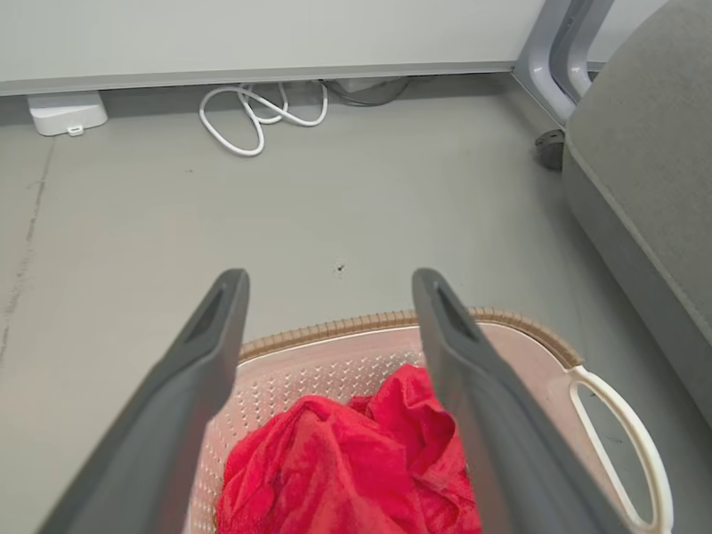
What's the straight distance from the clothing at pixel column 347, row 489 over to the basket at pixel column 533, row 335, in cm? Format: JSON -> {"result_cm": 17.7}
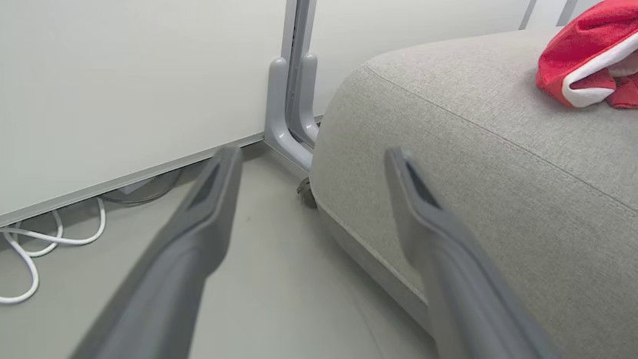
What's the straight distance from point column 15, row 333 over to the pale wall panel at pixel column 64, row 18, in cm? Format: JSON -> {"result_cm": 39.7}
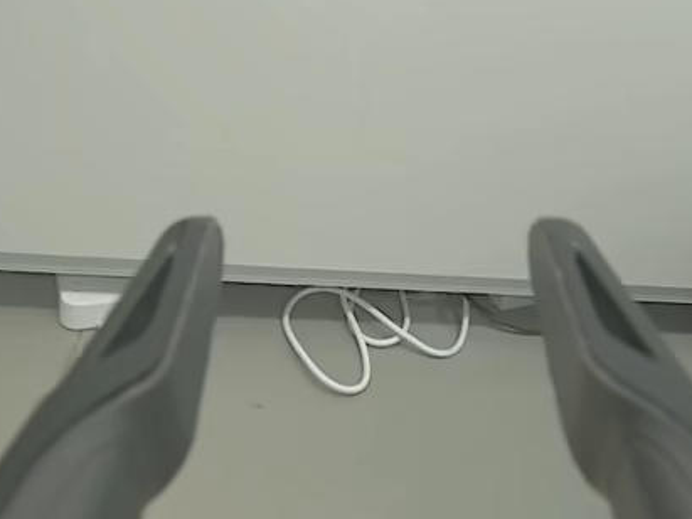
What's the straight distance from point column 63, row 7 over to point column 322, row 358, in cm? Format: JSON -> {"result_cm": 40.4}
